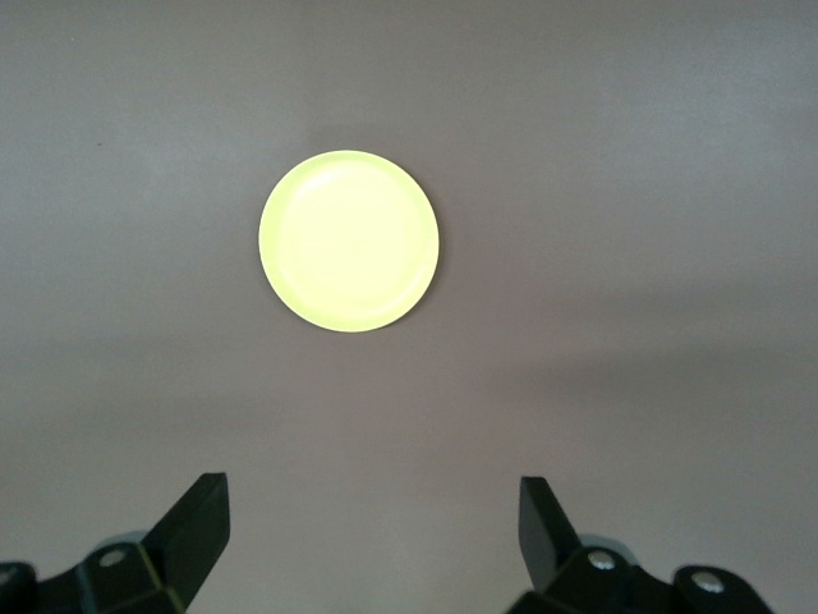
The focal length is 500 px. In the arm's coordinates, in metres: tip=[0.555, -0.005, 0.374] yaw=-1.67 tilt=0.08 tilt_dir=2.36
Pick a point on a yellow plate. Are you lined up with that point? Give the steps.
Yellow plate: pixel (348, 230)
Where the gripper would land: (415, 304)
Error right in the image ≈ -0.070 m
Error up in the image ≈ 0.076 m
Image right, in the arm's axes = (cos(yaw), sin(yaw)) = (cos(-1.67), sin(-1.67)) = (-0.099, -0.995)
Image up, in the arm's axes = (-sin(yaw), cos(yaw)) = (0.995, -0.099)
Move = error right × image right + error up × image up = -0.070 × (-0.099, -0.995) + 0.076 × (0.995, -0.099) = (0.083, 0.062) m
New position = tip + move = (0.555, -0.005) + (0.083, 0.062) = (0.638, 0.057) m
Length of the move = √(0.083² + 0.062²) = 0.104 m
Lined up (within 0.02 m)? 0.104 ≥ 0.02, so no
